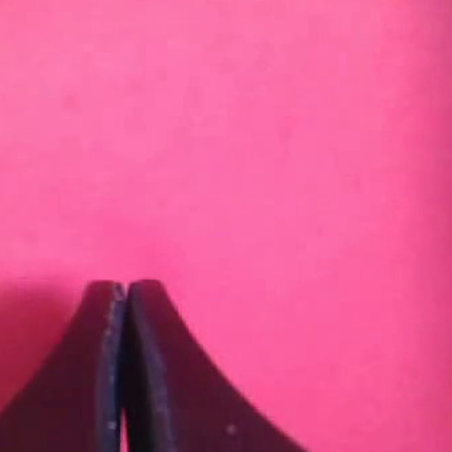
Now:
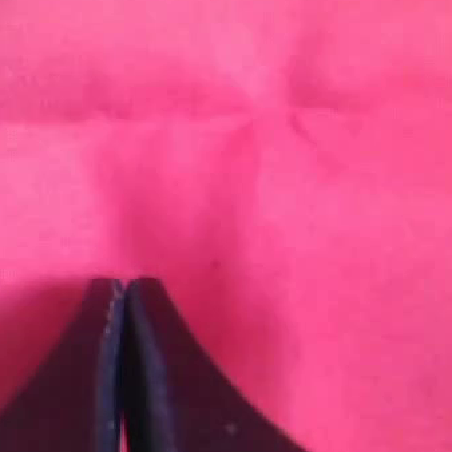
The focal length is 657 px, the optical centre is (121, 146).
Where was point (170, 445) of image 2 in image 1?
on the gripper
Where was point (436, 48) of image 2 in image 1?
out of view
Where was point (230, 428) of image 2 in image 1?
on the gripper
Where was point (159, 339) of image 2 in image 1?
on the gripper
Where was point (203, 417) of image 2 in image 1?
on the gripper
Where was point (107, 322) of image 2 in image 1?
on the gripper
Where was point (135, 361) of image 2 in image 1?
on the gripper
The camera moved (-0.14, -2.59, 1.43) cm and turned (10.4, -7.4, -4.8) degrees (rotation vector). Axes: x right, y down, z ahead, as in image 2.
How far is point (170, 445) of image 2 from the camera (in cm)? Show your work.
In image 1: it moves with the camera, so can't triangulate
Depth by eye: about 6.9 cm
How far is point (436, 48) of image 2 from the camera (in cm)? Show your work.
In image 1: out of view, so can't triangulate
Depth by eye: about 12.4 cm
